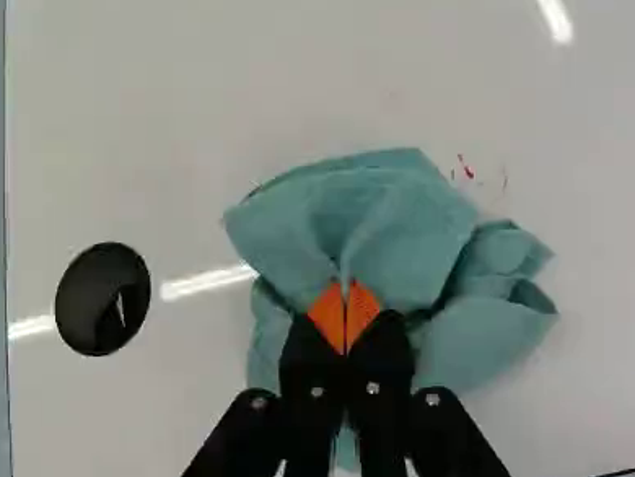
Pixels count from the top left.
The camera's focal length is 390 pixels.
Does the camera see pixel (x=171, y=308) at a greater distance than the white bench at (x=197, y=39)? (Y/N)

N

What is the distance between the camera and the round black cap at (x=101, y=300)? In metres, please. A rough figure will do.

0.31 m

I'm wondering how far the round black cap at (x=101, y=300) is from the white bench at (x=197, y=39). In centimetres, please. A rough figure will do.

23 cm

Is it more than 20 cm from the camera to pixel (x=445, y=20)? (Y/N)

Y

